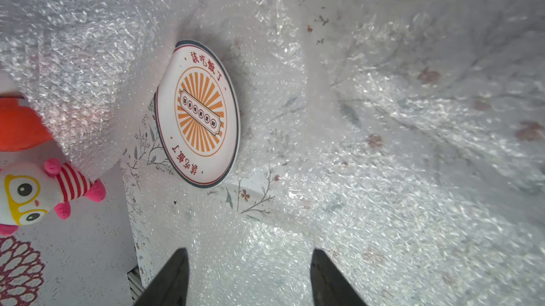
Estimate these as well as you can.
Left or right: where is the bubble wrap at (395,54) relative to the jaws?
[a] left [b] right
-> [b] right
Should the hand be moved left or right to match up with the cream round ceramic plate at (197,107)?
[a] left [b] right
-> [a] left
Let me know the depth of the bubble wrap at (395,54).
[a] 160 mm [b] 101 mm
-> [a] 160 mm
